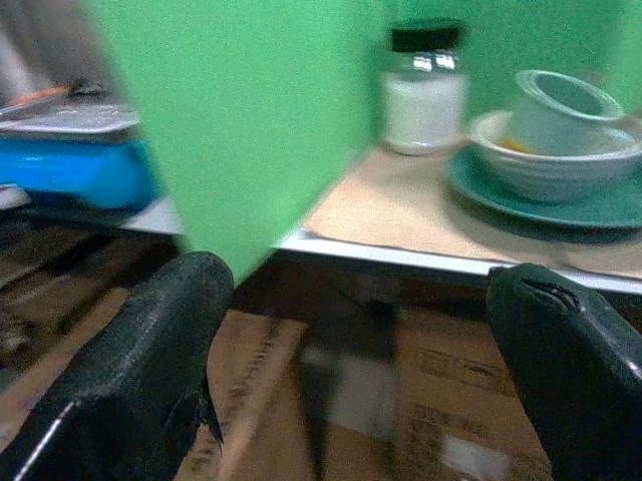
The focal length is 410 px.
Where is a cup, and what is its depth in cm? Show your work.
Pixel: (563, 115)
Opposite edges: (515, 106), (613, 130)
Span in pixels = √((613 - 515)² + (130 - 106)²) = 101 px
Real span ≈ 8.2 cm
Distance from the camera = focal length × real span / span in pixels = 410 × 8.2 / 101 = 33.3 cm
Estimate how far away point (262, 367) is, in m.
0.464
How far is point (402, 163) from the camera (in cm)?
50.5
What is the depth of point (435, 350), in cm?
58.0
